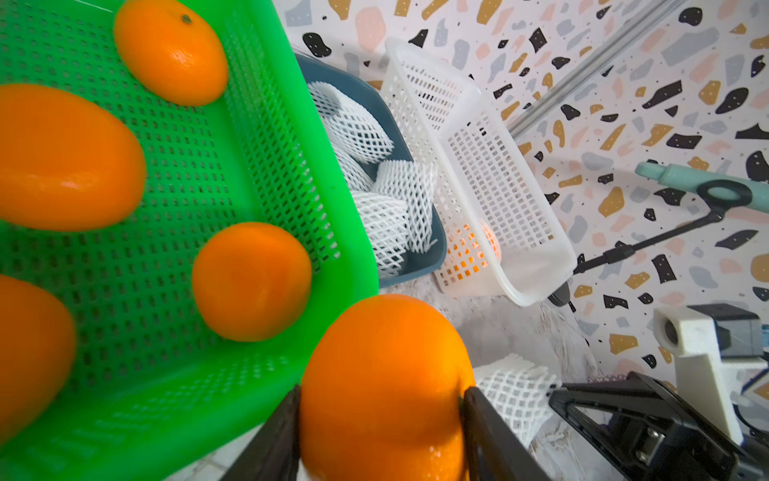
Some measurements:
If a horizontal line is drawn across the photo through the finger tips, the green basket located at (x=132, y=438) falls below it.
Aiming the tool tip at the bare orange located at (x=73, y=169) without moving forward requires 6.2 in left and 2.4 in up.
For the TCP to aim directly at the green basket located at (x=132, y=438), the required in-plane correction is 3.5 in left and 0.4 in down.
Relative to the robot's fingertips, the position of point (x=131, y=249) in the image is higher.
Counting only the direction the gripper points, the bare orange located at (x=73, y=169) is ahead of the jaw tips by 3.1 in.
